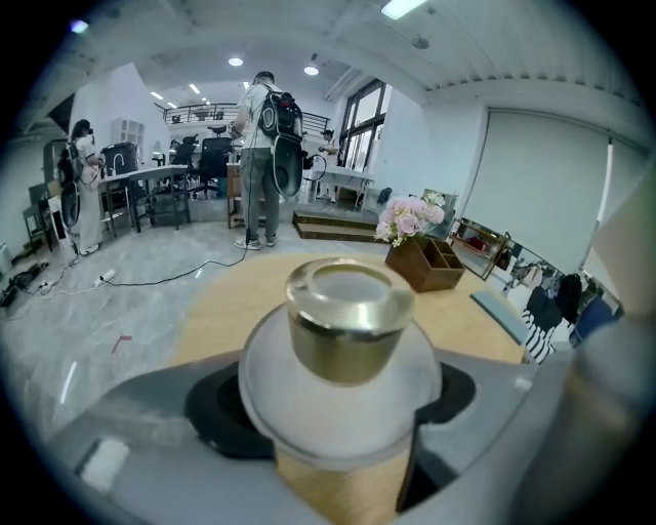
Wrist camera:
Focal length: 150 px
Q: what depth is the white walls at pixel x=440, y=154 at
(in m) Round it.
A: 1.7
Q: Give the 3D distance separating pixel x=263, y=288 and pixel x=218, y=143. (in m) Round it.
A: 3.1
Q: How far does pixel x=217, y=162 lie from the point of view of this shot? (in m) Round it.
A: 1.9
